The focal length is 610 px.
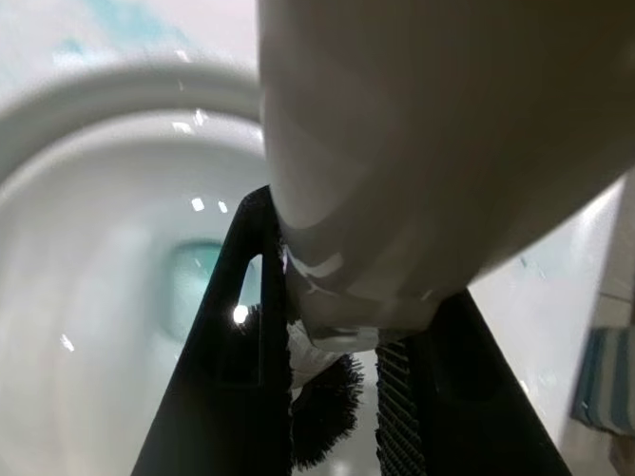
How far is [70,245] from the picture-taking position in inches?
15.22

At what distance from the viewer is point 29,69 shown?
27.8 cm

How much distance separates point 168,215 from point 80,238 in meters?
0.063

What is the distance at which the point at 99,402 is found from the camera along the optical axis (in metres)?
0.411

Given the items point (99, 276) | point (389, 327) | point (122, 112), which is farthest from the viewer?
point (99, 276)

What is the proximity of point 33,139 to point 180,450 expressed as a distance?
0.934ft

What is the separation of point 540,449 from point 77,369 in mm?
384

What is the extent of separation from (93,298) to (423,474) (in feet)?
1.230

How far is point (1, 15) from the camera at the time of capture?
0.278m

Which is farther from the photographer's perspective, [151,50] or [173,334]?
[173,334]

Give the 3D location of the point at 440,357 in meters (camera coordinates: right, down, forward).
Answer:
(0.017, 0.017, 0.089)

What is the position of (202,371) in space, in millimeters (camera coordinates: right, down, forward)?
(-16, 18, 83)

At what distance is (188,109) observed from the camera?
0.338m

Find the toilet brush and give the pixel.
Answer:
[417, 85]

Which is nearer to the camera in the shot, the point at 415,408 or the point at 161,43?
the point at 415,408

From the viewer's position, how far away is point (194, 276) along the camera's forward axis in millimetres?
461

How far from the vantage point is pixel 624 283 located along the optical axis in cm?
74.5

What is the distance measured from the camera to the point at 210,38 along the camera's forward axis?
0.951 ft
